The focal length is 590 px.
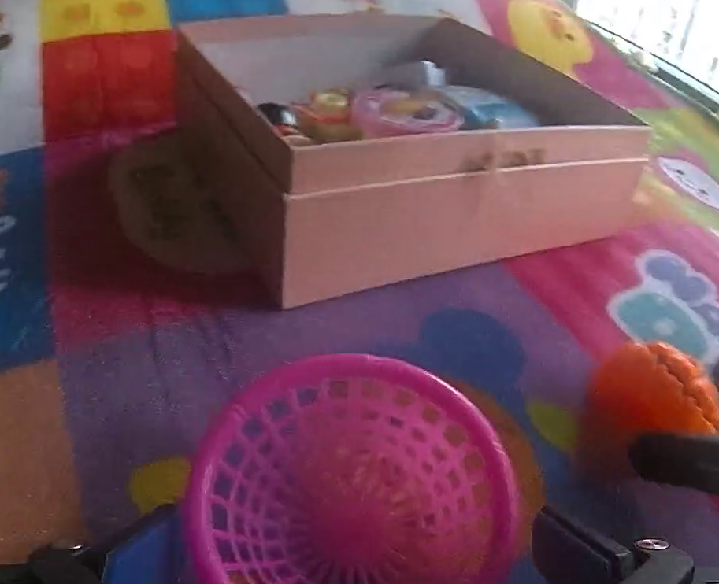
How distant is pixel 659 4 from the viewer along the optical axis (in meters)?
2.12

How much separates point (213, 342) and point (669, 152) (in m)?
0.46

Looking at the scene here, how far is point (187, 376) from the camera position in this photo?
0.20 m

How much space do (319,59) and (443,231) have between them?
185mm

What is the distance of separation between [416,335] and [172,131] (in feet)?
0.73

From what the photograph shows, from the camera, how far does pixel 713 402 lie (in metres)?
0.18

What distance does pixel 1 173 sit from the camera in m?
0.30

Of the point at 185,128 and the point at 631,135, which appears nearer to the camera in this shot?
the point at 631,135

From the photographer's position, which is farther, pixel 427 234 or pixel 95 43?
pixel 95 43

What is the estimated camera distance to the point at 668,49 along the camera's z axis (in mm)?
2138

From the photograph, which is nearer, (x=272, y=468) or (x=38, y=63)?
(x=272, y=468)

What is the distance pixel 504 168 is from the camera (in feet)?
0.77

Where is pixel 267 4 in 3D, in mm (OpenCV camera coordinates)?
(-74, -238, 440)

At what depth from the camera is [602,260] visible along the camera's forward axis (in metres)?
0.29

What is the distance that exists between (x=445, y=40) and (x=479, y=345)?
0.841 ft

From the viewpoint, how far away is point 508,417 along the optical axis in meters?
0.20

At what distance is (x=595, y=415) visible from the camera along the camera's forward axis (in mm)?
205

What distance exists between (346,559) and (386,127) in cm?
21.0

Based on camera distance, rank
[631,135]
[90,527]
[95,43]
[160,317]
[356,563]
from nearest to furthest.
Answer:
[356,563] < [90,527] < [160,317] < [631,135] < [95,43]

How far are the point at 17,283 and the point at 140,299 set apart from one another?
62mm

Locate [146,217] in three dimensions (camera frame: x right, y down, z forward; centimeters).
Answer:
(-10.3, -3.8, 27.3)

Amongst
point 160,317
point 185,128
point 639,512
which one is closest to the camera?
point 639,512

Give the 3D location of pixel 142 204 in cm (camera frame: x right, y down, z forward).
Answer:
(-10.9, -4.6, 28.2)
